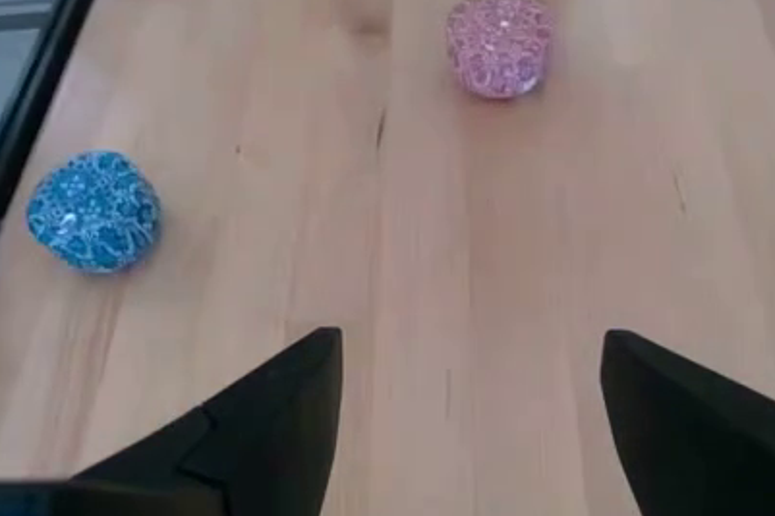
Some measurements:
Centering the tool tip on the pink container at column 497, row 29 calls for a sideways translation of 3.3 cm to the right.
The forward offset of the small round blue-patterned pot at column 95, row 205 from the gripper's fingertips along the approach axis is 21.4 cm.
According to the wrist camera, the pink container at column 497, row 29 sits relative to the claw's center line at 4.8 cm up.
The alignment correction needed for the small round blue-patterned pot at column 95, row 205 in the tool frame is 17.9 cm to the left and 3.6 cm down.
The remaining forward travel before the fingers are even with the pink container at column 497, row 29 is 28.0 cm.
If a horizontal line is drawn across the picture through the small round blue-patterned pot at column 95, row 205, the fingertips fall below it.
